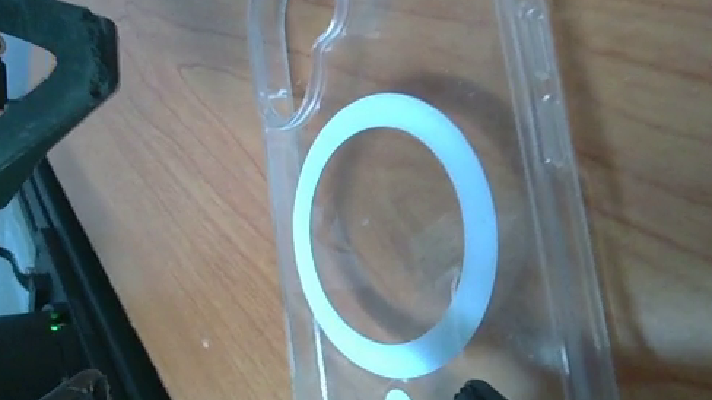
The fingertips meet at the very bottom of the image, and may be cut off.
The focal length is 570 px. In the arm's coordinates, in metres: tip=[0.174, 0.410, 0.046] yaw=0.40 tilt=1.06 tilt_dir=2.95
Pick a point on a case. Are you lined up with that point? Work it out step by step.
Case: at (432, 241)
Where the gripper would land, going straight down: (433, 365)
Offset right in the picture ~ 0.001 m
Offset up in the picture ~ 0.026 m
Picture right, in the arm's axes = (cos(yaw), sin(yaw)) = (cos(0.40), sin(0.40)) = (0.921, 0.389)
Picture up, in the arm's axes = (-sin(yaw), cos(yaw)) = (-0.389, 0.921)
Move = offset right * picture right + offset up * picture up = 0.001 * (0.921, 0.389) + 0.026 * (-0.389, 0.921) = (-0.009, 0.024) m
Goal = tip + move = (0.174, 0.410) + (-0.009, 0.024) = (0.165, 0.434) m
Distance to move = sqrt((-0.009)**2 + 0.024**2) = 0.026 m
Lined up (within 0.02 m)? 0.026 >= 0.02, so no
